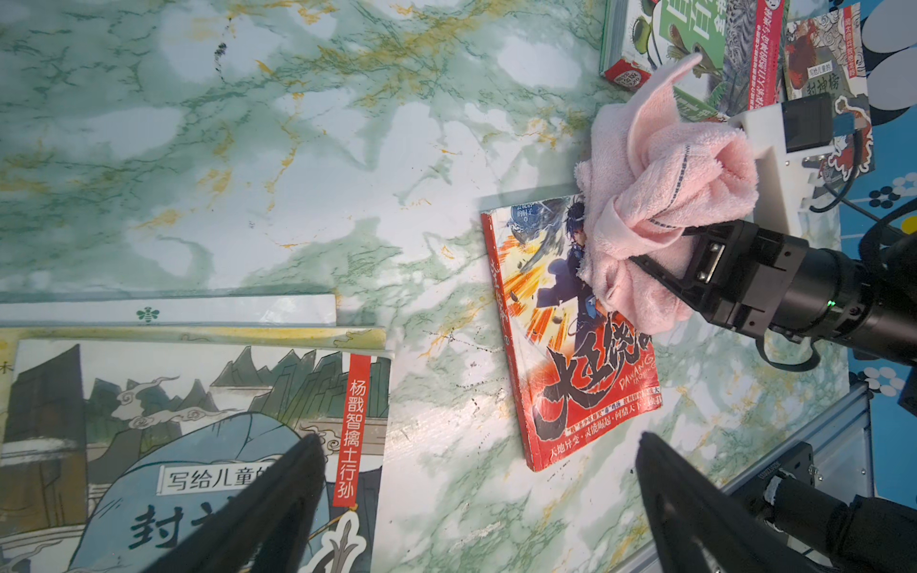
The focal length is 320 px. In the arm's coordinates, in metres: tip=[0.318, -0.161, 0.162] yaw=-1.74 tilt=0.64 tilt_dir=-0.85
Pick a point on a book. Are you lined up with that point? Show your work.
Book: at (581, 359)
Spot straight below the gripper: (394, 359)
Offset right in the image ≈ 0.162 m
Offset up in the image ≈ -0.019 m
Image right, in the arm's axes = (cos(yaw), sin(yaw)) = (cos(-1.74), sin(-1.74)) = (-0.168, -0.986)
Image up, in the arm's axes = (-sin(yaw), cos(yaw)) = (0.986, -0.168)
Move = offset right × image right + offset up × image up = 0.162 × (-0.168, -0.986) + (-0.019) × (0.986, -0.168) = (-0.046, -0.157) m
Target = tip + move = (0.318, -0.161) + (-0.046, -0.157) = (0.272, -0.318) m
Distance to move = √((-0.046)² + (-0.157)²) = 0.164 m
Lined up (within 0.02 m)? 0.164 ≥ 0.02, so no
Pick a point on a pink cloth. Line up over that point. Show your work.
Pink cloth: at (666, 175)
Spot straight below the gripper: (394, 359)
Offset right in the image ≈ 0.165 m
Offset up in the image ≈ 0.110 m
Image right, in the arm's axes = (cos(yaw), sin(yaw)) = (cos(-1.74), sin(-1.74)) = (-0.168, -0.986)
Image up, in the arm's axes = (-sin(yaw), cos(yaw)) = (0.986, -0.168)
Move = offset right × image right + offset up × image up = 0.165 × (-0.168, -0.986) + 0.110 × (0.986, -0.168) = (0.081, -0.181) m
Target = tip + move = (0.318, -0.161) + (0.081, -0.181) = (0.399, -0.342) m
Distance to move = √(0.081² + (-0.181)²) = 0.198 m
Lined up before moving (within 0.02 m)? 0.198 ≥ 0.02, so no
